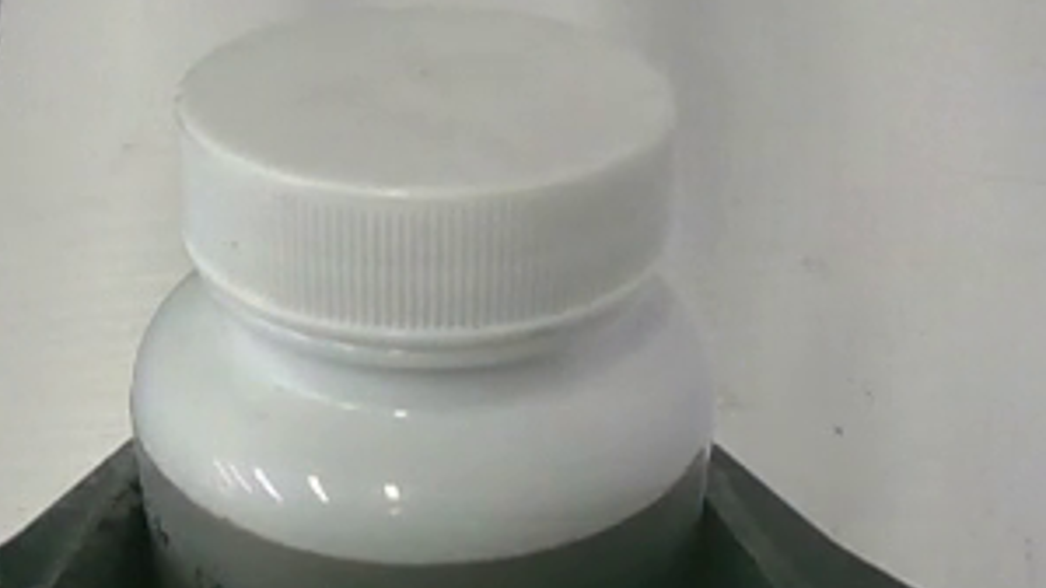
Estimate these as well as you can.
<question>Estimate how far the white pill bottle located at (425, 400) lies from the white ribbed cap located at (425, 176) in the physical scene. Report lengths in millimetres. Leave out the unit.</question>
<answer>16</answer>
